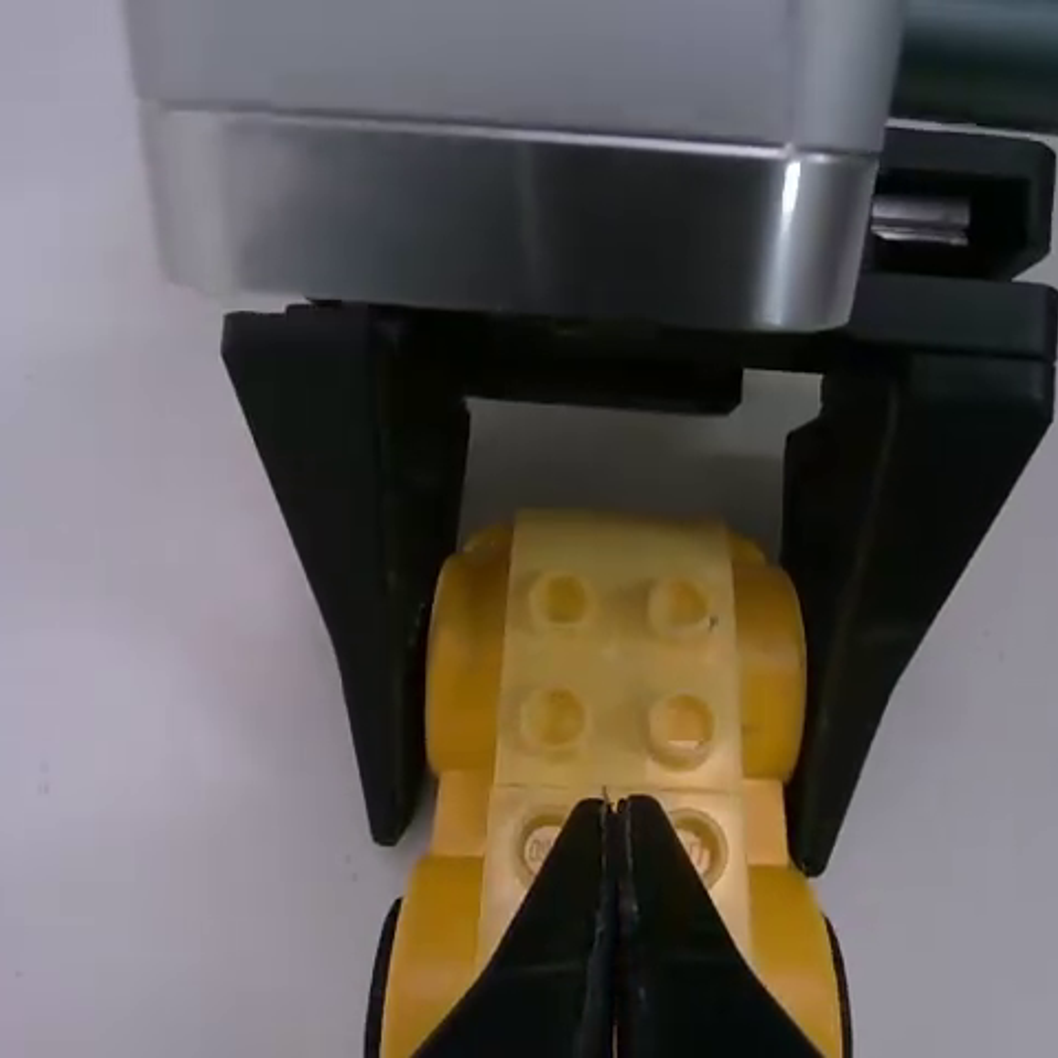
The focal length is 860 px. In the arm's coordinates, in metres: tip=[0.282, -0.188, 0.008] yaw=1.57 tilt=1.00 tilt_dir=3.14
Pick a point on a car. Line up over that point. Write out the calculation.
Car: at (616, 664)
Going straight down, the gripper lands at: (614, 911)
Error right in the image ~ 0.001 m
Error up in the image ~ 0.025 m
Image right, in the arm's axes = (cos(yaw), sin(yaw)) = (cos(1.57), sin(1.57)) = (0.001, 1.000)
Image up, in the arm's axes = (-sin(yaw), cos(yaw)) = (-1.000, 0.001)
Move = error right * image right + error up * image up = 0.001 * (0.001, 1.000) + 0.025 * (-1.000, 0.001) = (-0.025, 0.001) m
Goal = tip + move = (0.282, -0.188) + (-0.025, 0.001) = (0.257, -0.187) m
Distance to move = sqrt((-0.025)**2 + 0.001**2) = 0.025 m
Lined up before the move (within 0.02 m)? 0.025 >= 0.02, so no
